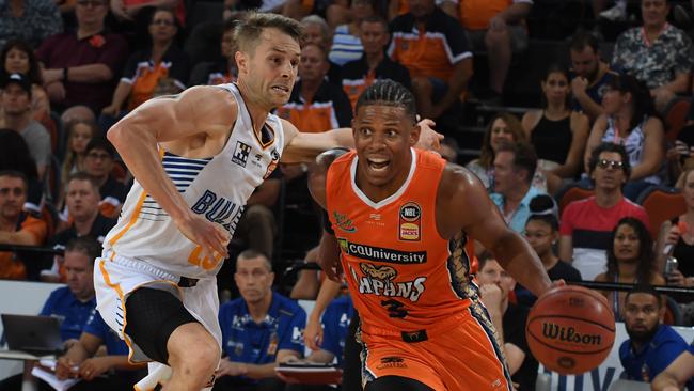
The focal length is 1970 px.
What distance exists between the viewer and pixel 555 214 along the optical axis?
15009 mm

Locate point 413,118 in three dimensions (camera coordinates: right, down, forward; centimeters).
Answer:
(30, -35, 896)

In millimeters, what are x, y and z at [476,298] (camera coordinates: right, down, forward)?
(624, 496, 9496)

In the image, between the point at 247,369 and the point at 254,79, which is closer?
the point at 254,79

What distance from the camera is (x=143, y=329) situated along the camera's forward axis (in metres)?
8.65

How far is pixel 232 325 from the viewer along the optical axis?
1423 cm

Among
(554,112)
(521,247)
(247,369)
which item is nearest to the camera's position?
(521,247)

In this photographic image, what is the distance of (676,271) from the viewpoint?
548 inches

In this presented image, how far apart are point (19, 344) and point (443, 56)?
6.06 metres

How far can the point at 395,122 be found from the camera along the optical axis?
878 centimetres

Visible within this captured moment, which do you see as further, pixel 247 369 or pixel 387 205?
pixel 247 369

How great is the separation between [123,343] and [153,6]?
6.93 m

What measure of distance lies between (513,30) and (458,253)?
33.2 feet

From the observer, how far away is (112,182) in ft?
55.8

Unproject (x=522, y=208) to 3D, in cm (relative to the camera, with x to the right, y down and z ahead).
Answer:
(136, 10, 1525)

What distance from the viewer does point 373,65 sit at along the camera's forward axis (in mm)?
17811

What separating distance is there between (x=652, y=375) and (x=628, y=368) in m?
0.28

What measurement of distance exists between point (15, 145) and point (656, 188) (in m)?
5.62

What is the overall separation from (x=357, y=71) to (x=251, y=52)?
874 cm

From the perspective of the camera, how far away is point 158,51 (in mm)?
19532

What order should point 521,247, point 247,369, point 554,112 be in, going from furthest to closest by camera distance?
point 554,112 → point 247,369 → point 521,247

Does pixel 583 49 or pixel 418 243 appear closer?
pixel 418 243

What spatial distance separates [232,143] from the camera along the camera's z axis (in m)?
8.98
